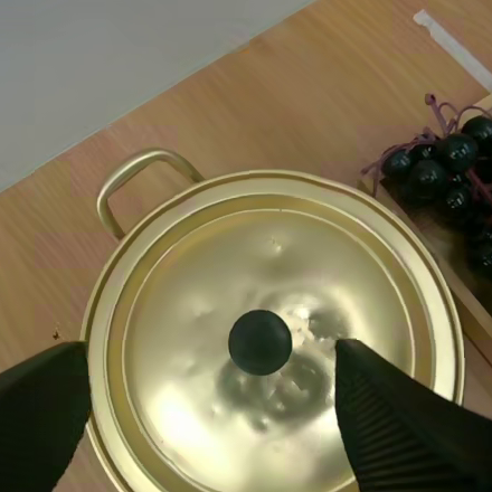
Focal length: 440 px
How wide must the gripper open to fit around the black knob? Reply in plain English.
Something like 1.0 inches.
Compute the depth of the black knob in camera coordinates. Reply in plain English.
Roughly 6.5 inches.
